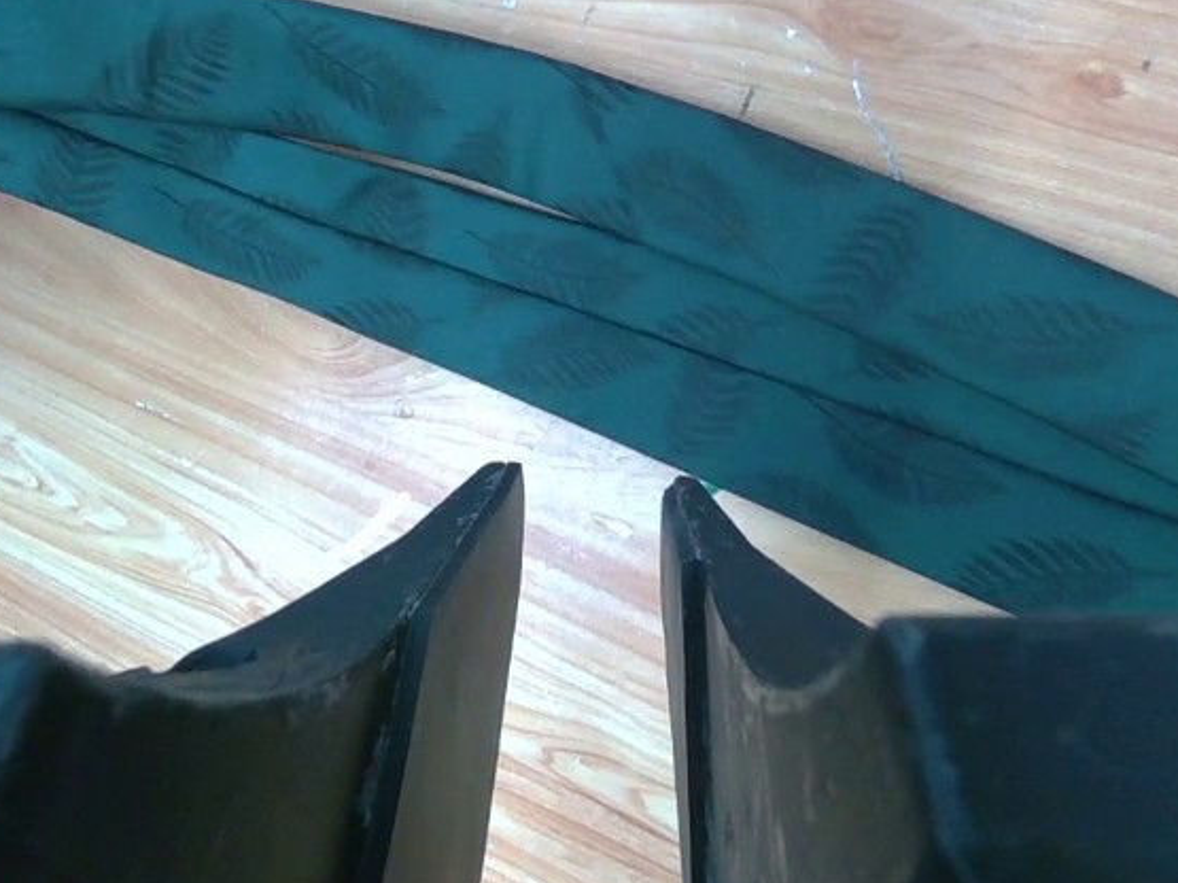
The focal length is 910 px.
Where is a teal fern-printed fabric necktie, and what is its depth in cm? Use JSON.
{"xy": [854, 351], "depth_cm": 19.3}
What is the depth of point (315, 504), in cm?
24.8
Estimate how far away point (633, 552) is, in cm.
21.9
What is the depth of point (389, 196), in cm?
22.6
